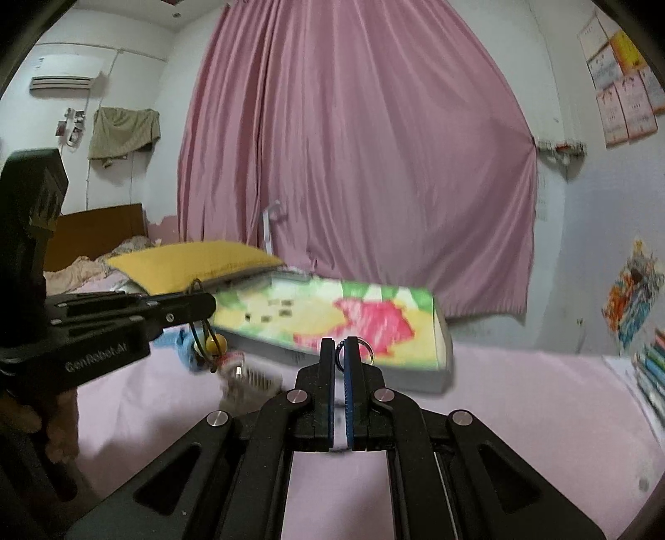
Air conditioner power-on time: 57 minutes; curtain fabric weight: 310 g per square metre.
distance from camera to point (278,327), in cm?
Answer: 37.0 centimeters
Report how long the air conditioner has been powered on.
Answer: The air conditioner has been powered on for 57 minutes.
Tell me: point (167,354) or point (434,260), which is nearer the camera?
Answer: point (167,354)
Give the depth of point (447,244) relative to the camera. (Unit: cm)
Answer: 121.7 centimeters
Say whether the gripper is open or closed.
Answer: The gripper looks closed or very nearly closed, with its two fingers almost touching.
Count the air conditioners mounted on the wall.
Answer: There is one air conditioner on the wall.
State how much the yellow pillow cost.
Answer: Can't tell from the photo.
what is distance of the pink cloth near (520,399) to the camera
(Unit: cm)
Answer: 21.7 centimeters
